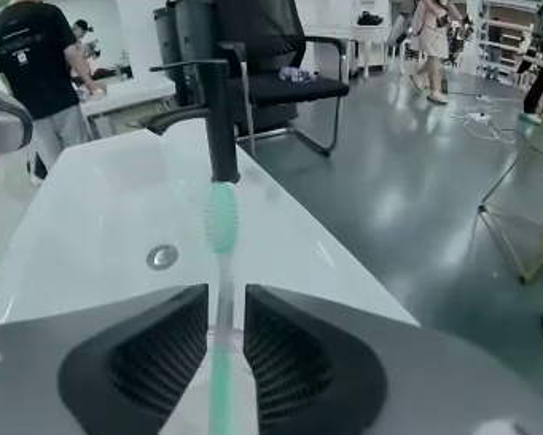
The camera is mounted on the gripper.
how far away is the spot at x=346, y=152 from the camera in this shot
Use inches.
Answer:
55.2
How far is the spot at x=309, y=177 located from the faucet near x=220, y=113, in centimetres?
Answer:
95.7
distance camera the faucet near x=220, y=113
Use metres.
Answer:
0.293
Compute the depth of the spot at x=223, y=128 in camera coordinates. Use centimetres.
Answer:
30.8
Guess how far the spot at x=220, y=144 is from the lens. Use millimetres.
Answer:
320
